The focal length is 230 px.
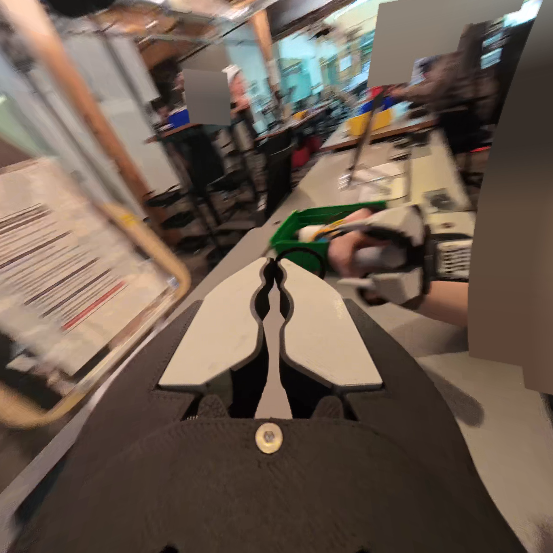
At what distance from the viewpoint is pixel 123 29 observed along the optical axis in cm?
412.9

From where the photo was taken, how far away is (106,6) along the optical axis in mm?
1441

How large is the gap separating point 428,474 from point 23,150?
633 millimetres

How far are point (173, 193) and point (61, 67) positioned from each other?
1400 millimetres

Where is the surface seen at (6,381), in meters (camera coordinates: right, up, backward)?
(-0.358, -0.138, -0.307)

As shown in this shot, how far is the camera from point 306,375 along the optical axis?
67 mm

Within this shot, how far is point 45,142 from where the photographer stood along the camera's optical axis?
300.9 cm

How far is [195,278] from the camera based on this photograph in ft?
7.48

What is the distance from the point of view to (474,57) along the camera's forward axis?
4.260 ft

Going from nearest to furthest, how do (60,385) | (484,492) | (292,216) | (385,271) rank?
1. (484,492)
2. (385,271)
3. (60,385)
4. (292,216)

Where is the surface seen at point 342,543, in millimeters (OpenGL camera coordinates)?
(11, -43, -37)

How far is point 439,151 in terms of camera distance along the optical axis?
118.9 centimetres

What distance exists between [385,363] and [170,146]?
302.9cm

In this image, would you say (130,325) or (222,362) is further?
(130,325)

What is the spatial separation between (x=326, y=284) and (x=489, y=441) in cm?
35.3

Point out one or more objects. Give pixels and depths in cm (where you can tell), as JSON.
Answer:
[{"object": "thin black ring", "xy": [302, 259]}, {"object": "green bin", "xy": [302, 236]}, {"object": "table", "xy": [507, 443], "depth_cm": 27.5}]

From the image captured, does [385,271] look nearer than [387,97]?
Yes

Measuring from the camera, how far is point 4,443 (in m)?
1.39
